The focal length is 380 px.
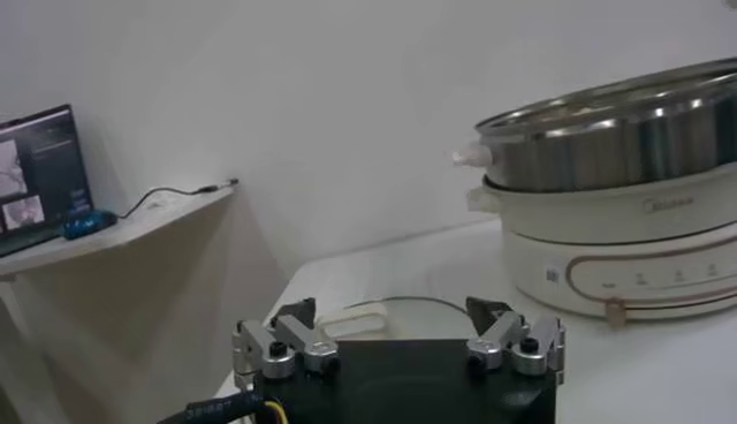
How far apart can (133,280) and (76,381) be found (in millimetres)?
378

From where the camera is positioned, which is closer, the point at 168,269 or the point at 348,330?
the point at 348,330

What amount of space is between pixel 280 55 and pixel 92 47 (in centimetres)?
40.4

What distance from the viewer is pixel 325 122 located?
77.3 centimetres

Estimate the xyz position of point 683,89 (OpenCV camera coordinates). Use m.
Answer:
(0.250, -0.101, 0.300)

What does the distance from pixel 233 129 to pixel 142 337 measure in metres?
0.59

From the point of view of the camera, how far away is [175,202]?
2.428 feet

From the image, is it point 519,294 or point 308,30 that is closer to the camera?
point 519,294

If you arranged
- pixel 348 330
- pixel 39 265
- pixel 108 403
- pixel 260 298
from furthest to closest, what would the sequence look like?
1. pixel 108 403
2. pixel 260 298
3. pixel 39 265
4. pixel 348 330

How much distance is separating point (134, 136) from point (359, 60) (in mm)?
521

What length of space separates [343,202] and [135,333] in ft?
2.12

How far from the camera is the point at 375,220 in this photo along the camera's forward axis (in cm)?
81.7

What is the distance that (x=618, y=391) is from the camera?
1.022 feet

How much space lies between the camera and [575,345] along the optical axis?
1.228ft

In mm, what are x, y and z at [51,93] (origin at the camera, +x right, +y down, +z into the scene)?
(-701, -265, 817)

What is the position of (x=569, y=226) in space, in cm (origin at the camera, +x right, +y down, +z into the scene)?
(19.5, 1.1, 37.3)

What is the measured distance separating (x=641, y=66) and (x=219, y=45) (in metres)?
0.81

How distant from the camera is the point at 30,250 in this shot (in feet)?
1.98

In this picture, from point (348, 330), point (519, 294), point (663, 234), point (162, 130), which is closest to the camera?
point (663, 234)

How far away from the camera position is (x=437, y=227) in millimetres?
809

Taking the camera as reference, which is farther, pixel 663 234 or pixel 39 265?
pixel 39 265

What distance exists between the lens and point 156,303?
0.92 metres

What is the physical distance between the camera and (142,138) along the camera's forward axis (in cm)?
82.2
